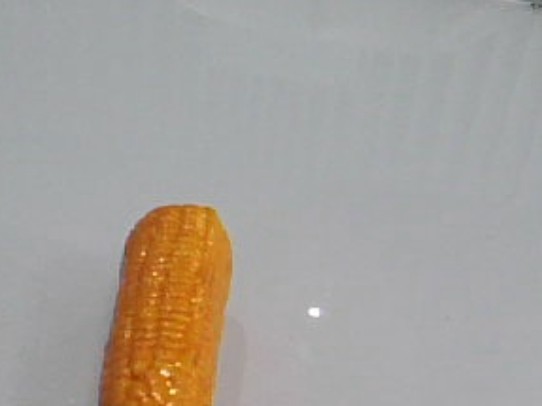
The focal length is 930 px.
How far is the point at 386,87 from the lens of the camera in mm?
657

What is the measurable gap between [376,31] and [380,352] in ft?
1.388

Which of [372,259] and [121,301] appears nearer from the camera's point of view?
[121,301]

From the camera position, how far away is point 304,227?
0.473 m

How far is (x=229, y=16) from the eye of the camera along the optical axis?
74.7 centimetres

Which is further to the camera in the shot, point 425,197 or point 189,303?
point 425,197

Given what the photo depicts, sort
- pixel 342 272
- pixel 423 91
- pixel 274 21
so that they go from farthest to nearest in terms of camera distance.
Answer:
1. pixel 274 21
2. pixel 423 91
3. pixel 342 272

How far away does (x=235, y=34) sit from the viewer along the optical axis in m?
0.710

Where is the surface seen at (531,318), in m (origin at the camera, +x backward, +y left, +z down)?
(-0.426, -0.120, 0.053)

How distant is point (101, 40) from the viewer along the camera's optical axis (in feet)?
2.176

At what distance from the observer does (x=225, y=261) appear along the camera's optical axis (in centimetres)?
37.1

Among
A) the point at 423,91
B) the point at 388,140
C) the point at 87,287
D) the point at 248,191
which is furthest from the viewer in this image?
the point at 423,91

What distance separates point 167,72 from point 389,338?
0.981 ft

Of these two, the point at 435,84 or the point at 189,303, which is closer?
the point at 189,303

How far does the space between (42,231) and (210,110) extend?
175 millimetres

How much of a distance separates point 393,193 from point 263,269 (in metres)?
0.115

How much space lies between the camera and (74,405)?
0.340m

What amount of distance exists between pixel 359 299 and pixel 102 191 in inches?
5.83

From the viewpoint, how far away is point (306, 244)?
45.9cm

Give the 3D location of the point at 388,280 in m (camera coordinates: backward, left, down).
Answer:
(-0.440, -0.056, 0.037)

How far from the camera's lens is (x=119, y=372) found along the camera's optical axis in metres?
0.308

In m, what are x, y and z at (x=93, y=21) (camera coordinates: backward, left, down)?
(-0.695, 0.129, -0.131)

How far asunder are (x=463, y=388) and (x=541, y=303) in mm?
84
